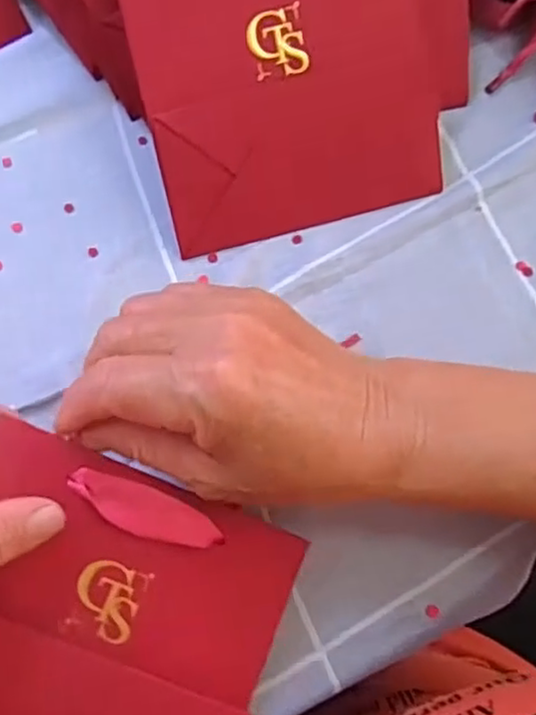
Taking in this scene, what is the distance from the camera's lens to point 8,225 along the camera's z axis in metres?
0.338

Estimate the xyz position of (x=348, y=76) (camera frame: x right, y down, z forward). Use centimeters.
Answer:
(3.6, -13.5, 33.8)

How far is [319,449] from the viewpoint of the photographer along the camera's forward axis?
226 millimetres

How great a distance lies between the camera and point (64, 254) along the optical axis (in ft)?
1.101

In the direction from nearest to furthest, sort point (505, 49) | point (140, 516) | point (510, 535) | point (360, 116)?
point (140, 516), point (510, 535), point (360, 116), point (505, 49)

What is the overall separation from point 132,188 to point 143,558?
0.649 ft

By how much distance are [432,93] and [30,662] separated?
0.322 m

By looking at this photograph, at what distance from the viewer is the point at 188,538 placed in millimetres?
259

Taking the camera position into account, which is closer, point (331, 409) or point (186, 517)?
point (331, 409)

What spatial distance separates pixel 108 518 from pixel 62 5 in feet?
0.930

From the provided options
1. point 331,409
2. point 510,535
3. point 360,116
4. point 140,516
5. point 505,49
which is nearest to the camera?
point 331,409

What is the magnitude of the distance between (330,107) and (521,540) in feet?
0.723

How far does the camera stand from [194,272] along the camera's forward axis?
1.109 ft

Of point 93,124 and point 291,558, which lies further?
point 93,124

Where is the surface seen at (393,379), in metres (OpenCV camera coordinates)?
(0.043, 0.008, 0.249)

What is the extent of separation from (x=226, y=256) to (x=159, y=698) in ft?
0.681

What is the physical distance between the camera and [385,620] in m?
0.289

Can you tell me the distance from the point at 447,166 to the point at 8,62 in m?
0.254

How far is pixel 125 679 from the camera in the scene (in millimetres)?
251

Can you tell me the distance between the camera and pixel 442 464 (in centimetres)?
23.9

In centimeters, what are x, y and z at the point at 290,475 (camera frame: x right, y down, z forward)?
(0.6, 4.0, 22.7)

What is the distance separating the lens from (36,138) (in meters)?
0.360
